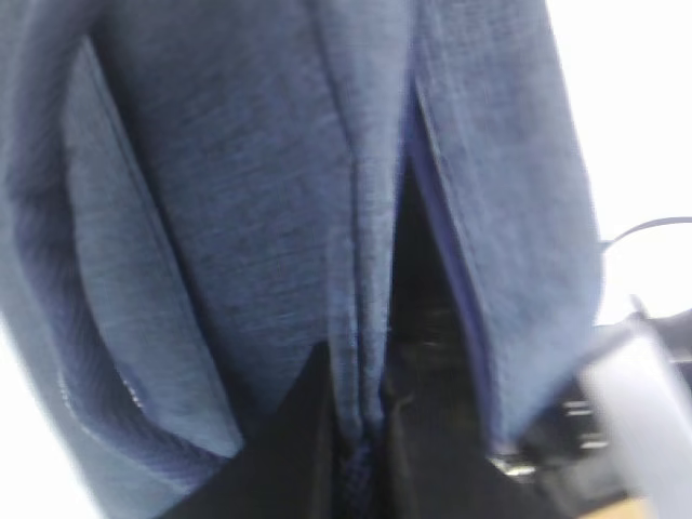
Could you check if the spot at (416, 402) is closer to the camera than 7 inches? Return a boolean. True
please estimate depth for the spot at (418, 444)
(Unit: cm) It's about 8 centimetres away.
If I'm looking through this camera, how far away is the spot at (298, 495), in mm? I'd estimate 66 millimetres.
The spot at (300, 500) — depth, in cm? I'd say 6 centimetres.
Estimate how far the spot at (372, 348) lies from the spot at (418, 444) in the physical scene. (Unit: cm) It comes to 2 centimetres.
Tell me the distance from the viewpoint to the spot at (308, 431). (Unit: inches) Its depth is about 3 inches.
